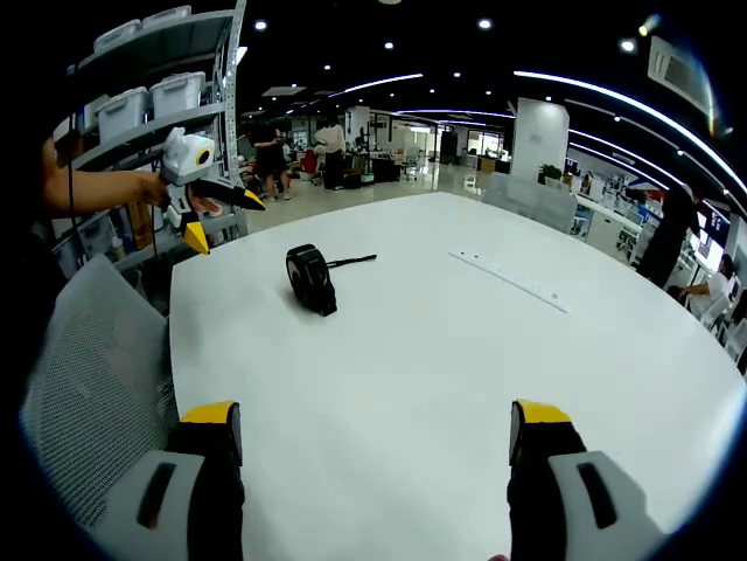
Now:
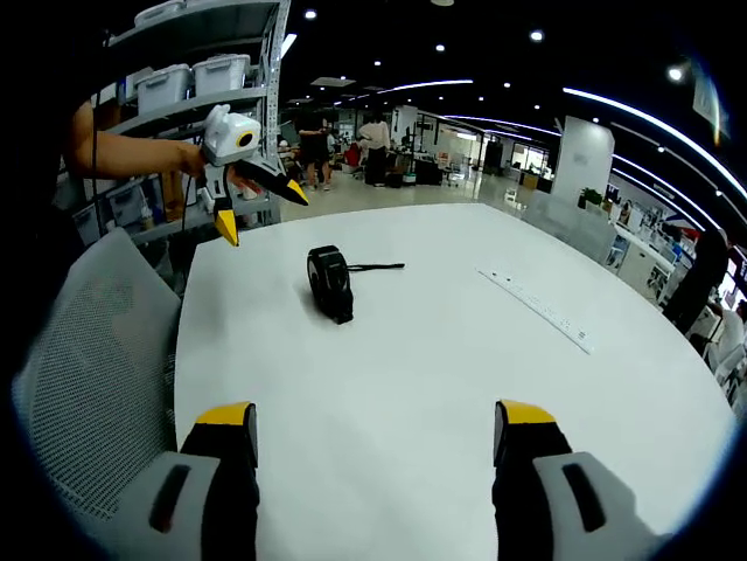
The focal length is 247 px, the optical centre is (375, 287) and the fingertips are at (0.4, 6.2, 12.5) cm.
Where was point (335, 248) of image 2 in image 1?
[312, 246]
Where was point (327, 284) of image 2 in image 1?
[309, 280]
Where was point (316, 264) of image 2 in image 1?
[296, 263]
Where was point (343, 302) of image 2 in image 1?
[326, 295]
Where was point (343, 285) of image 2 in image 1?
[324, 279]
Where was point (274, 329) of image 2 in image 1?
[262, 329]
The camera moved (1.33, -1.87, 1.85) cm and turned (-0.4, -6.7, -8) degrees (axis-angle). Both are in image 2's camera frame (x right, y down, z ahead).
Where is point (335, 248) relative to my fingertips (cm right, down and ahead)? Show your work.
Match in image 1: (312, 246)
Lens distortion: too large to triangulate
Estimated depth ≈ 35.1 cm
Right of the camera ≈ -5.8 cm
Down from the camera ≈ -5.7 cm
From the fingertips = (right, down, depth) − fingertips = (-5.8, -5.7, 35.1) − (0.4, 6.2, 12.5) = (-6.2, -11.9, 22.6) cm
Between the fingers? no
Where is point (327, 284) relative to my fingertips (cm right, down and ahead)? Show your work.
Match in image 1: (309, 280)
Lens distortion: too large to triangulate
Estimated depth ≈ 33.2 cm
Right of the camera = (x − centre x) × depth / focal length = (327 − 375) × 33.2 / 247 = -6.5 cm
Down from the camera = (y − centre y) × depth / focal length = (284 − 287) × 33.2 / 247 = -0.4 cm
From the fingertips = (right, down, depth) − fingertips = (-6.5, -0.4, 33.2) − (0.4, 6.2, 12.5) = (-6.9, -6.6, 20.7) cm
Between the fingers? no
